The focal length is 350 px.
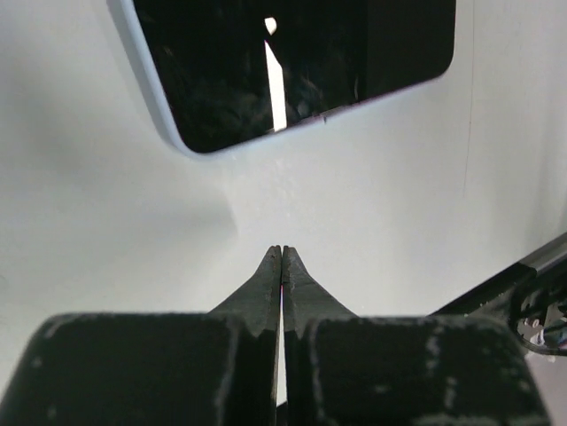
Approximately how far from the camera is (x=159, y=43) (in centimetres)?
12.5

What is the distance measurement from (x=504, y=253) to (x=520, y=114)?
0.401 ft

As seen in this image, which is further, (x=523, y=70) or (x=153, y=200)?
(x=523, y=70)

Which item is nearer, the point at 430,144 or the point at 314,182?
the point at 314,182

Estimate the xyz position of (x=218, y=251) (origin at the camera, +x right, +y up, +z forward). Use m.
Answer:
(-0.033, -0.018, 0.174)

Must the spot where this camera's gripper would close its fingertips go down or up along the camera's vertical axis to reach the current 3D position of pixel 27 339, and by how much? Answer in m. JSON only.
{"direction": "down", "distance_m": 0.035}

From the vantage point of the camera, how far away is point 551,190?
300 mm

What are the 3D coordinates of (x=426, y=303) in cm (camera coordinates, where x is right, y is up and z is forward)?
(11.4, -6.9, 27.2)

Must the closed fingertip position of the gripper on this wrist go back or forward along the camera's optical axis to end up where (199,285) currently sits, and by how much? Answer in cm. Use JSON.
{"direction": "forward", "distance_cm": 2.6}

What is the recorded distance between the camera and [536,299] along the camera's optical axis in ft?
1.102

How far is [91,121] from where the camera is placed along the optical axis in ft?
0.431

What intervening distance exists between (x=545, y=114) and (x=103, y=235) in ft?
1.029

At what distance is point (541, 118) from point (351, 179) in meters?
0.180

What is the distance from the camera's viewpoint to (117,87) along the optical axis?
13.1 cm

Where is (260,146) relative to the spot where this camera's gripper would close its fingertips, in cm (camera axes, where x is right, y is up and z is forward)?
(-1.0, 5.1, 1.6)

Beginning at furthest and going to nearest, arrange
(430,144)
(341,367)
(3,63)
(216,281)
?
(430,144) > (216,281) > (3,63) > (341,367)

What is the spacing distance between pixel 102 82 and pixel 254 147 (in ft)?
0.223

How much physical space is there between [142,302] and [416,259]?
0.185 metres

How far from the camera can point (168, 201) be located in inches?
6.08

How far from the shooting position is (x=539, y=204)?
29.9 centimetres

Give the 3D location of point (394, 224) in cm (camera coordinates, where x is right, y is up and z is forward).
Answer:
(7.3, -0.6, 22.4)

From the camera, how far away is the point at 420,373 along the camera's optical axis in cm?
2.9

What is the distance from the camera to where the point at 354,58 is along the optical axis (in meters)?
0.162

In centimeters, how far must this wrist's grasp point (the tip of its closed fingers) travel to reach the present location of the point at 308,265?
5.7

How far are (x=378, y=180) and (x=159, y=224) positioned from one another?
12.7cm

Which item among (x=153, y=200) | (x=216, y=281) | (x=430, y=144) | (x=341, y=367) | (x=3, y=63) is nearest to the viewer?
(x=341, y=367)
